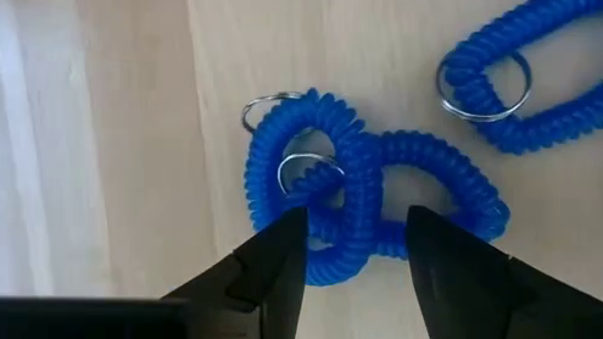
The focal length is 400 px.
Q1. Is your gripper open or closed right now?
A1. It's open.

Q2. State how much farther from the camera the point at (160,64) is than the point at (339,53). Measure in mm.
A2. About 23 mm.

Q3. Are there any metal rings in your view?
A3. Yes, there are.

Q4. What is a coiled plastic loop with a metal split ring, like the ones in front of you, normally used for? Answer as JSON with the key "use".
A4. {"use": "holding keys"}

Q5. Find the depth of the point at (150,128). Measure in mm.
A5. About 147 mm.

